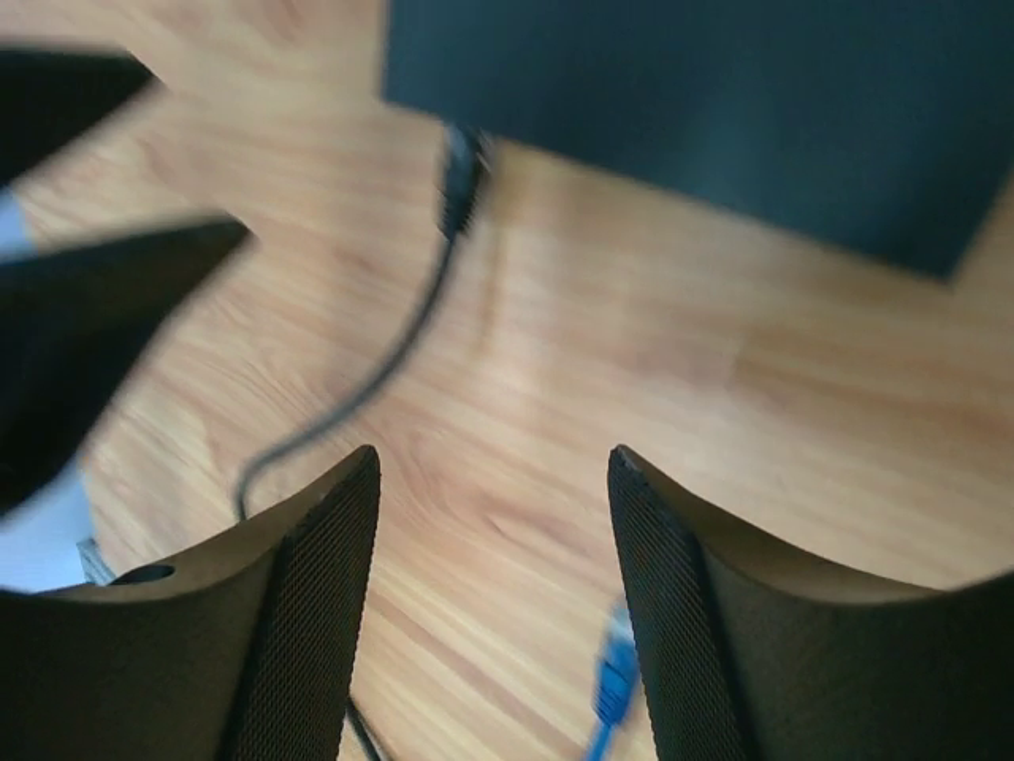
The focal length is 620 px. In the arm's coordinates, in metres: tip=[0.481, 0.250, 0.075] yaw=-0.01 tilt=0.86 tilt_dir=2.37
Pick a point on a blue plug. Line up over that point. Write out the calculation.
Blue plug: at (618, 661)
Where the gripper would land: (613, 400)
Gap right in the image ≈ 0.009 m
Gap up in the image ≈ -0.096 m
Image right, in the arm's axes = (cos(yaw), sin(yaw)) = (cos(-0.01), sin(-0.01)) = (1.000, -0.010)
Image up, in the arm's axes = (-sin(yaw), cos(yaw)) = (0.010, 1.000)
Move = gap right × image right + gap up × image up = 0.009 × (1.000, -0.010) + (-0.096) × (0.010, 1.000) = (0.008, -0.096) m
Target = tip + move = (0.481, 0.250) + (0.008, -0.096) = (0.489, 0.154) m
Length of the move = √(0.008² + (-0.096)²) = 0.096 m
Lined up before moving (within 0.02 m)? 0.096 ≥ 0.02, so no
